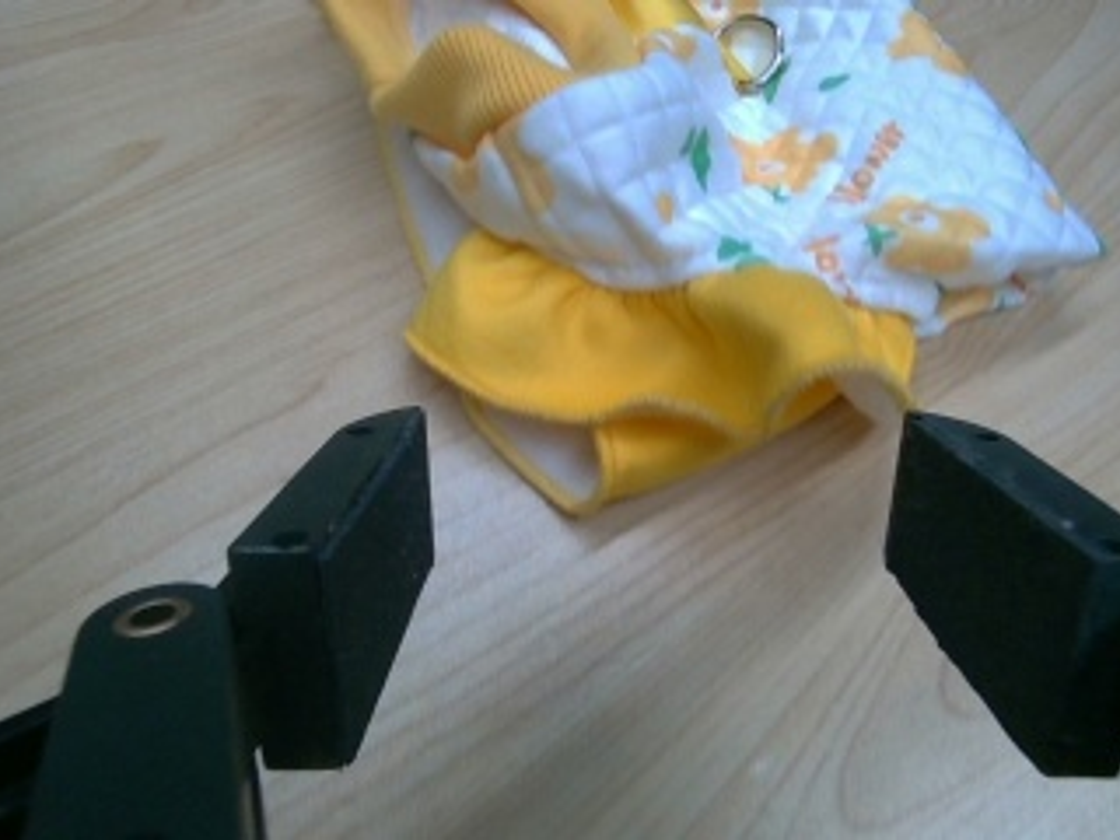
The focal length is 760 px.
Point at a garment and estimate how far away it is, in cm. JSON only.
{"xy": [698, 246], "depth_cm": 14.8}
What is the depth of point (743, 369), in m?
0.142
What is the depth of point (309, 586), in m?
0.067
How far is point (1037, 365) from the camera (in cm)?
18.6
